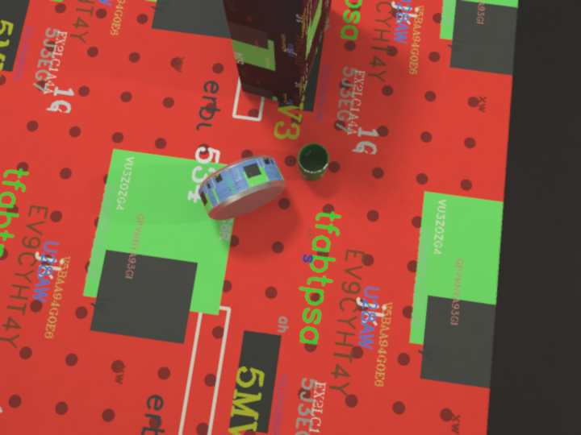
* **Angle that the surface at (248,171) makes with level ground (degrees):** 15
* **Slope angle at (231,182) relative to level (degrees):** 10
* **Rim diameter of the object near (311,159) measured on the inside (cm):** 3
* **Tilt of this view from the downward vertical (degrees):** 10
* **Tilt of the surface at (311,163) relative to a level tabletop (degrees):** 0
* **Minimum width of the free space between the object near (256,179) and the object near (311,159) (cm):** 2
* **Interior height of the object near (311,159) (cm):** 3
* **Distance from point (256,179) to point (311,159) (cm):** 10
